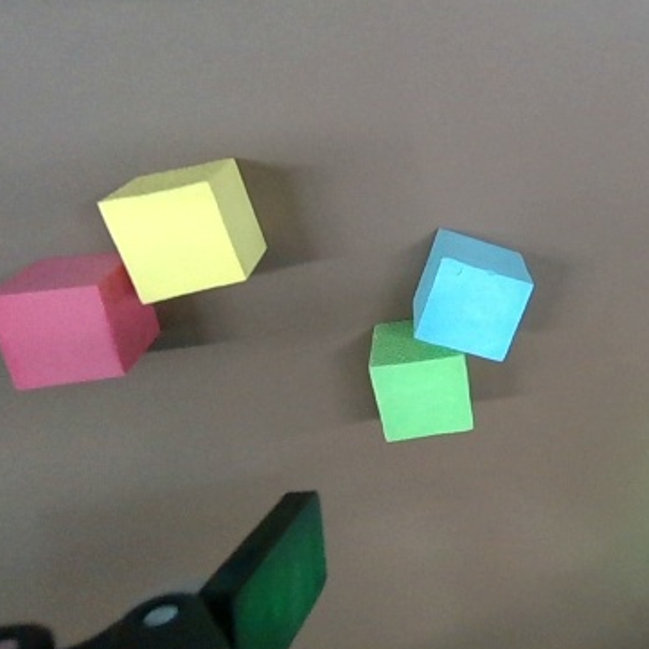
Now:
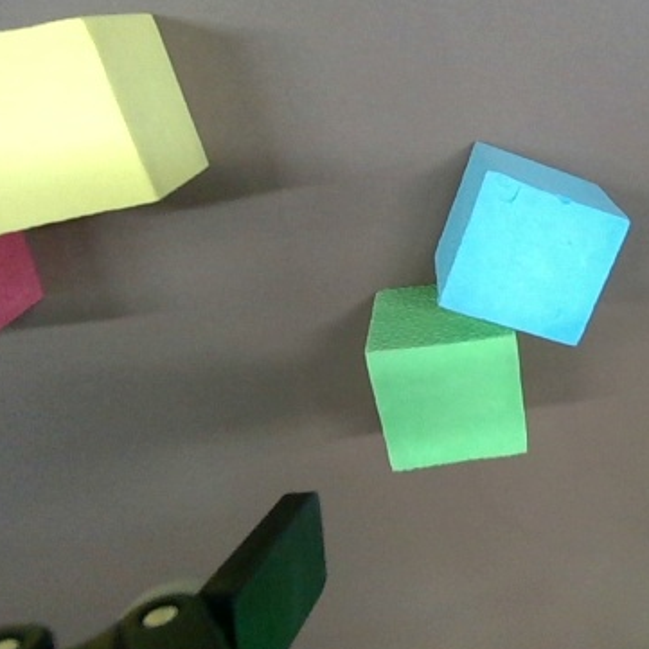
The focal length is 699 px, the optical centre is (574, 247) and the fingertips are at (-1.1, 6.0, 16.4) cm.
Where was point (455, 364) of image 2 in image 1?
[425, 374]
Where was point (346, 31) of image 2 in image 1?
[355, 162]
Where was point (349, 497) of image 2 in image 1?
[358, 460]
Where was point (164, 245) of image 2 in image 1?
[237, 297]
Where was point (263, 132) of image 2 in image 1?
[300, 226]
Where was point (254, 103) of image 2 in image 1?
[295, 209]
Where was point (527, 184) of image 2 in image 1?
[468, 264]
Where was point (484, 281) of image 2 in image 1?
[442, 323]
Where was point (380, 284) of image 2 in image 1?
[377, 320]
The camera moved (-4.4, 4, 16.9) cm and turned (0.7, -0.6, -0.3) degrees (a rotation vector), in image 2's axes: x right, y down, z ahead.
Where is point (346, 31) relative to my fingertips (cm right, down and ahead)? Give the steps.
In image 1: (355, 162)
Lens distortion: small
Without the rotation = (355, 162) rotated by (-0.7, 0.6, 0.3) degrees = (364, 170)
Shift in y = 170 - 31 = 139 px
Pixels from centre = 170 - 247 = -77 px
Depth = (focal length * move down - pixels from centre * move ahead) / shift = (699 * 4 - (-77) * 16.9) / 139 = (2796 - (-1301.3)) / 139 = 4097.3 / 139 = 29.5 cm
Right of the camera = (x - centre x) * depth / focal length = (346 - 574) * 29.5 / 699 = -9.6 cm
Down from the camera = (y - centre y) * depth / focal length = (31 - 247) * 29.5 / 699 = -9.1 cm
From the fingertips = (right, down, depth) - fingertips = (-9.6, -9.1, 29.5) - (-1.1, 6.0, 16.4) = (-8.5, -15.1, 13.1) cm
Would the fingertips close on that exact spot? no
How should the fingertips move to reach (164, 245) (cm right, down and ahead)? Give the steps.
In image 1: (237, 297)
Lens distortion: small
Without the rotation = (237, 297) rotated by (-0.7, 0.6, 0.3) degrees = (245, 304)
Shift in x = 245 - 164 = 81 px
Pixels from centre = 245 - 574 = -329 px
Depth = (focal length * move right - pixels from centre * move ahead) / shift = (699 * (-4.4) - (-329) * 16.9) / 81 = (-3075.6 - (-5560.1)) / 81 = 2484.5 / 81 = 30.7 cm
Right of the camera ~ -18.2 cm
Down from the camera ~ -0.1 cm
From the fingertips = (right, down, depth) - fingertips = (-18.2, -0.1, 30.7) - (-1.1, 6.0, 16.4) = (-17.1, -6.1, 14.3) cm
Would the fingertips close on that exact spot? no
